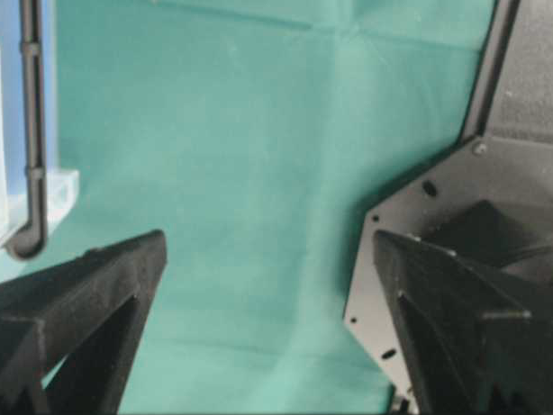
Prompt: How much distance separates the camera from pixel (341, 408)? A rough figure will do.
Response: 46cm.

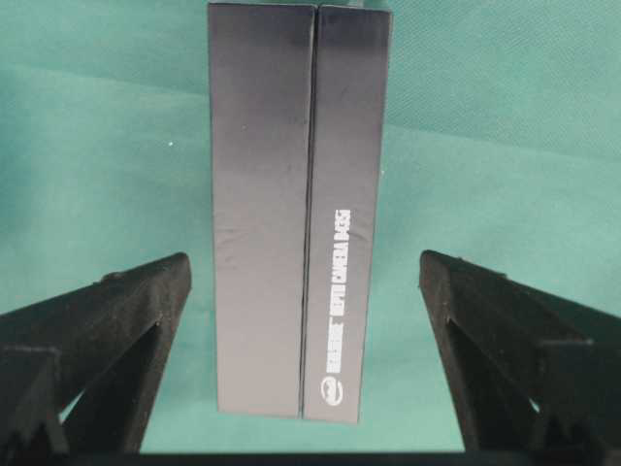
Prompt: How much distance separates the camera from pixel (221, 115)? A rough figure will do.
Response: 19cm.

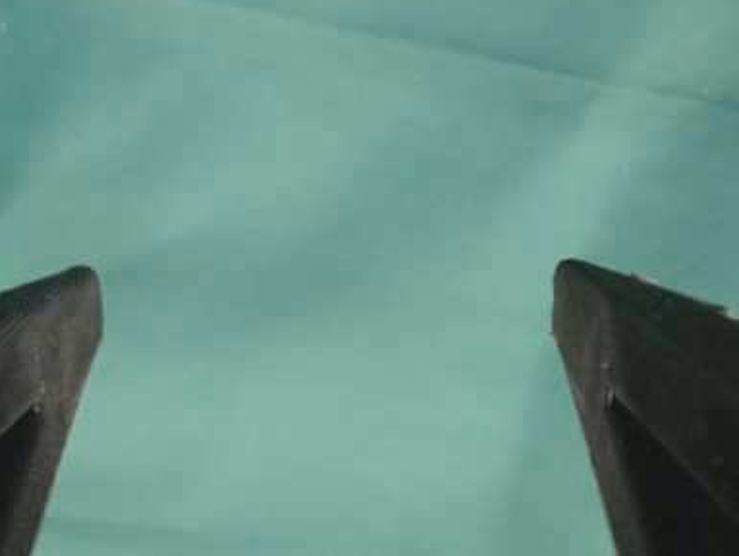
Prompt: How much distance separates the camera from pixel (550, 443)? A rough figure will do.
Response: 44cm.

